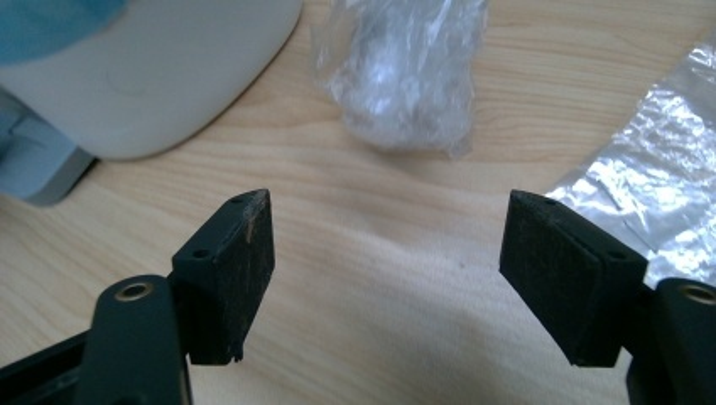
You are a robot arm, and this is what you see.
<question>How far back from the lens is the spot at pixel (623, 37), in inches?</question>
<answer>Looks like 7.6 inches.</answer>
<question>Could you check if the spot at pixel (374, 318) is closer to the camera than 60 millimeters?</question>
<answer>no</answer>
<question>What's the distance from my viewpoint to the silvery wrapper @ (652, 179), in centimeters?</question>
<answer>Estimated at 13.3 centimeters.</answer>
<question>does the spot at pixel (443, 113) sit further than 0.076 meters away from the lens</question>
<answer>yes</answer>
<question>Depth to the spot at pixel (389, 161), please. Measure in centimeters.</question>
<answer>The spot at pixel (389, 161) sits about 16.7 centimeters away.</answer>
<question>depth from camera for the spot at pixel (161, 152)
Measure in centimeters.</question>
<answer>That's 18.7 centimeters.</answer>
